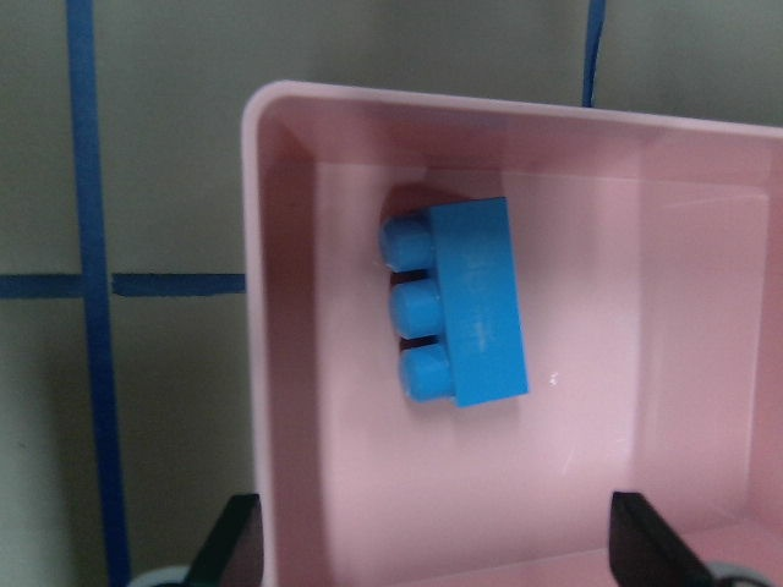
Q1. How far should the fingers shift up or down, in the wrist frame, to be in line with the box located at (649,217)?
A1. 0.083 meters up.

Q2. How far should the fingers shift up or down, in the wrist frame, to be in line with the blue block?
A2. 0.043 meters up.

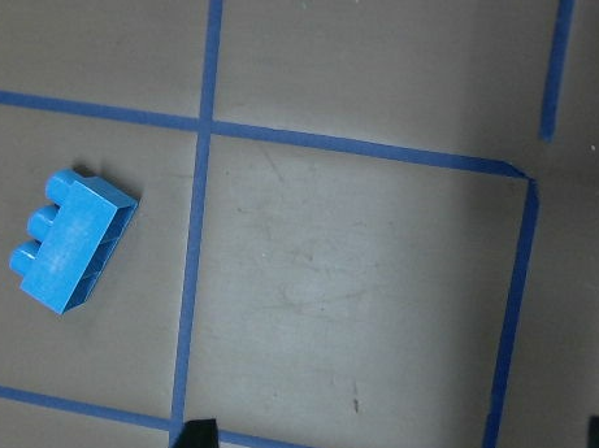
Q3. How far should the fingers shift up or down, in the wrist frame, to be in line with the blue block?
A3. 0.011 meters up.

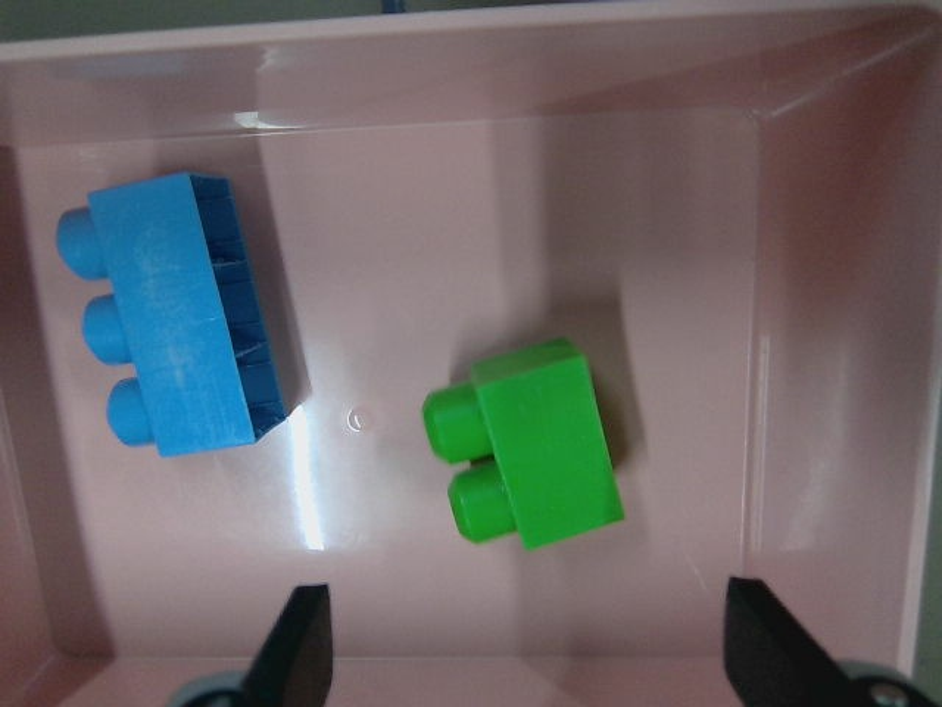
Q4. How far should the fingers shift up or down, in the wrist frame, to be in line with the blue block located at (181,317)?
A4. 0.061 meters up.

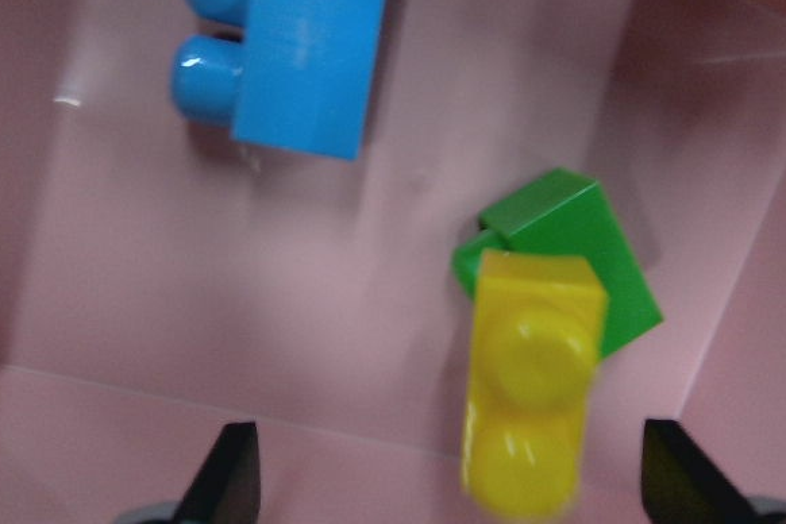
Q5. How far should the fingers shift up or down, in the wrist frame, to be in line with the green block located at (558,216)?
A5. 0.046 meters up.

